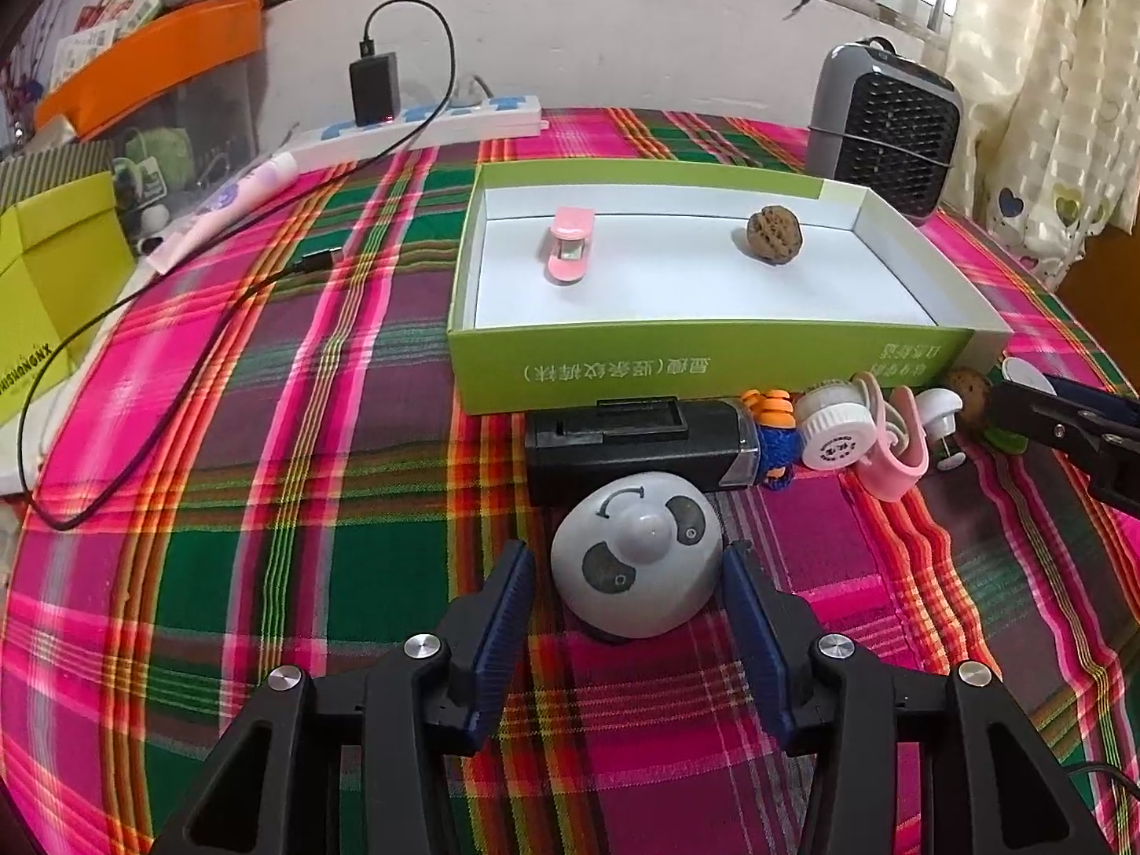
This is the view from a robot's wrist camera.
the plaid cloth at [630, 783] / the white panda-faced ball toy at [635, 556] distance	56 millimeters
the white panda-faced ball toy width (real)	43 millimeters
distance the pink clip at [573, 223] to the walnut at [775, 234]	99 millimeters
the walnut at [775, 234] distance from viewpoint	218 millimeters
